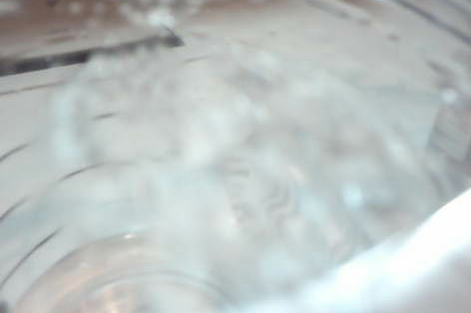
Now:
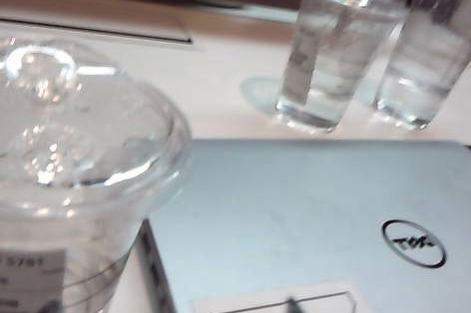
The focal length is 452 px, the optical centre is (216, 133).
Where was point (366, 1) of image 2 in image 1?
out of view
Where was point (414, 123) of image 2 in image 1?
out of view
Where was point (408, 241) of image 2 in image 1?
out of view
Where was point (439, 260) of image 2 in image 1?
out of view
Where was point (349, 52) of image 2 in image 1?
out of view
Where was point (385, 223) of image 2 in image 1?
out of view
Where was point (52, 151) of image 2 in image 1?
moved
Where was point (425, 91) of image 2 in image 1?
out of view
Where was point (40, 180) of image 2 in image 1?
moved
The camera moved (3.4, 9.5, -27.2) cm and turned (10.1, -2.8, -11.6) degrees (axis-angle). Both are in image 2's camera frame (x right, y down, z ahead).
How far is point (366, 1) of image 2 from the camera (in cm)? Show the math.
Match in image 1: out of view, so can't triangulate
Estimated depth ≈ 38.1 cm
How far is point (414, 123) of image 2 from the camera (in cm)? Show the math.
Match in image 1: out of view, so can't triangulate
Estimated depth ≈ 49.1 cm
